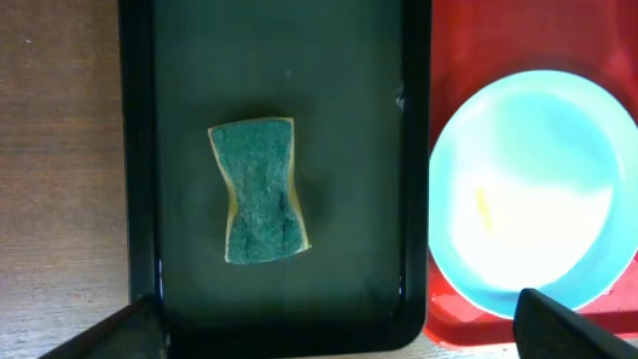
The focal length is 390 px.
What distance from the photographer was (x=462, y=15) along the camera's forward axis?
0.284m

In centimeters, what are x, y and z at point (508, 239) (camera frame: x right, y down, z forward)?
(14.9, 4.8, 29.9)

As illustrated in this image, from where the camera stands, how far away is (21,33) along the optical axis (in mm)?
266

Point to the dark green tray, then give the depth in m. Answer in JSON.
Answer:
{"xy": [416, 137], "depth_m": 0.268}

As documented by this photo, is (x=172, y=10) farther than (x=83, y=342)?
Yes

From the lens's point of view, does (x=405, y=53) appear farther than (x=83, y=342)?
Yes

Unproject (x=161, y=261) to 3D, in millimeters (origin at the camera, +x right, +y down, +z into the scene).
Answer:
(-109, 57, 279)

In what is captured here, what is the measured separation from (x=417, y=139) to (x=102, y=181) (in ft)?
0.715

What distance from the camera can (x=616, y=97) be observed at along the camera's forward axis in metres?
0.299

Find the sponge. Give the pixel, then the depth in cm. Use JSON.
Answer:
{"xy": [259, 191], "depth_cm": 25.5}

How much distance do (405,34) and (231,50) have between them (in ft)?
0.404

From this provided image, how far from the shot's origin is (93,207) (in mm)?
277

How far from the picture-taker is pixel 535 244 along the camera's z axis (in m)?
0.301

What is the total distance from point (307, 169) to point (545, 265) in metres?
0.206

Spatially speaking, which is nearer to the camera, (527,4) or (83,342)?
(83,342)

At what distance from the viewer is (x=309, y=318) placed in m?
0.291

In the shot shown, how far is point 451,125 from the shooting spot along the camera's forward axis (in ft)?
0.910

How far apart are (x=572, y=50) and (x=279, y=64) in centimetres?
22.8

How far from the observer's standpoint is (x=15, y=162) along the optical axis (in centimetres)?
27.1
